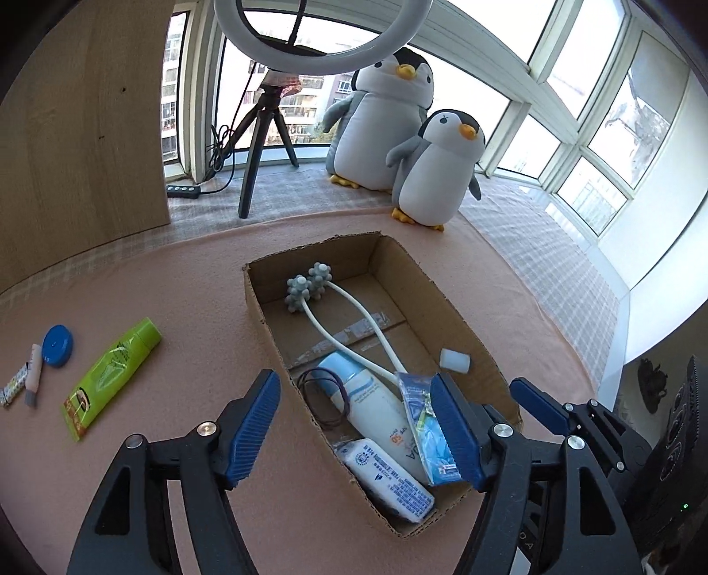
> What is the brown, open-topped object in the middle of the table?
It is a cardboard box.
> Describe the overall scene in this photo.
Dark gripper jaws with blue pads reach over a table covered in a pinkish cloth, where an open box holds several items and a few more lie to the left. Behind it, plush toys and a black tripod stand by large windows. Buildings can be seen outside.
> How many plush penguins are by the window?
There are two plush penguins.
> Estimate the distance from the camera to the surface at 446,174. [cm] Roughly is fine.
About 39 centimeters.
